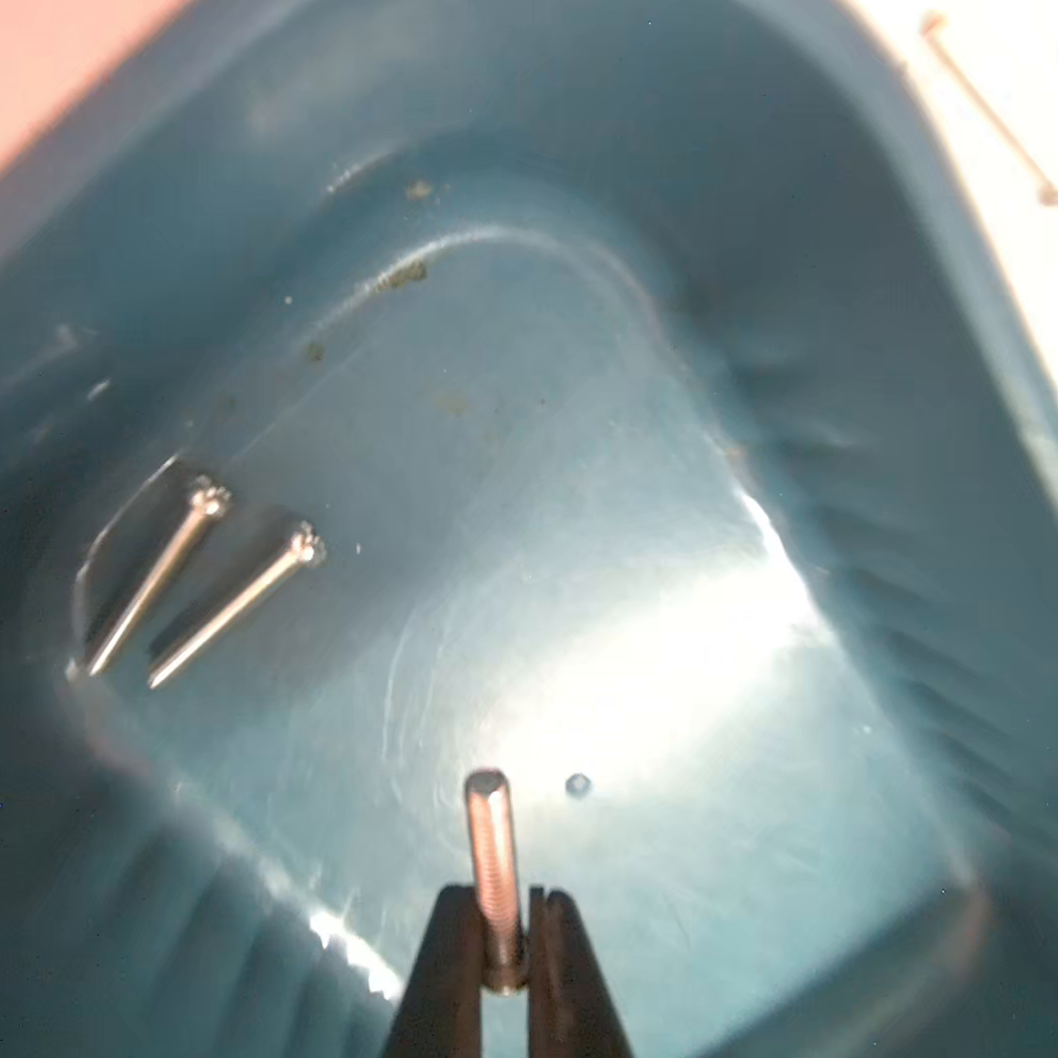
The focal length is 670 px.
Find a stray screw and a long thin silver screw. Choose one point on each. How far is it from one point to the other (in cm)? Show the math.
Stray screw: at (1055, 196), depth ≈ 12.7 cm
Long thin silver screw: at (303, 553), depth ≈ 13.0 cm
Difference in the image plane ≈ 15.7 cm
Depth difference = 13.0 - 12.7 = 0.3 cm
Total distance = sqrt(difference in the image plane^2 + depth difference^2) = sqrt(15.7^2 + 0.3^2) = 15.7 cm
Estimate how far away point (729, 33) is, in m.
0.070
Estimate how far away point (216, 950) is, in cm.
13.0
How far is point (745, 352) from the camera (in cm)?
12.0
